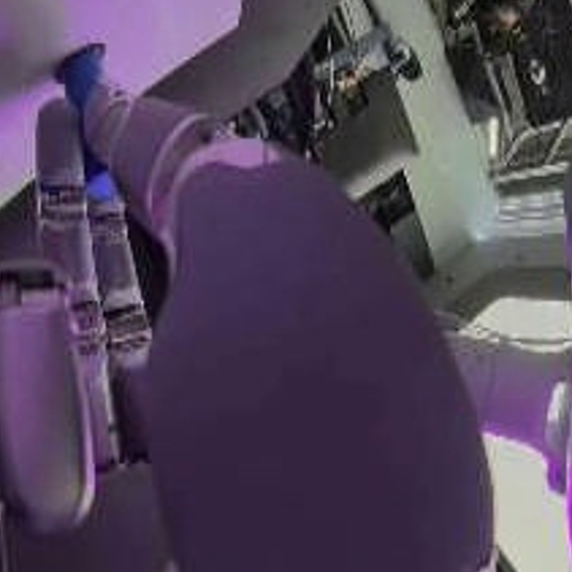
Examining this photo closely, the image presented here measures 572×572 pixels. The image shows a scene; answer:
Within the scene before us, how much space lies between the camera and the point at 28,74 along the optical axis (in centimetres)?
9.1

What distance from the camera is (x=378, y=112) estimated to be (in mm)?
1540

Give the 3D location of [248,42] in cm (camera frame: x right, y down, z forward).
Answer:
(-2.4, -15.6, 26.7)

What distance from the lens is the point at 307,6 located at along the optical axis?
11.10 inches

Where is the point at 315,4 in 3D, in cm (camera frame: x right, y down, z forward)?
(3.5, -19.4, 28.6)

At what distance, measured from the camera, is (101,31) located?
106 mm

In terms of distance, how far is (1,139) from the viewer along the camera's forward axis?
4.43 inches

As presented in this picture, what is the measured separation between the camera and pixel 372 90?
1.530 m

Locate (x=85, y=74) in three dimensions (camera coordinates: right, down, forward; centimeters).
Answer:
(-6.5, -5.7, 10.1)

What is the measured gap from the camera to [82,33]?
99 mm

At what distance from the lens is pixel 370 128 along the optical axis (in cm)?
154.8

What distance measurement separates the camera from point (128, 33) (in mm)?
124
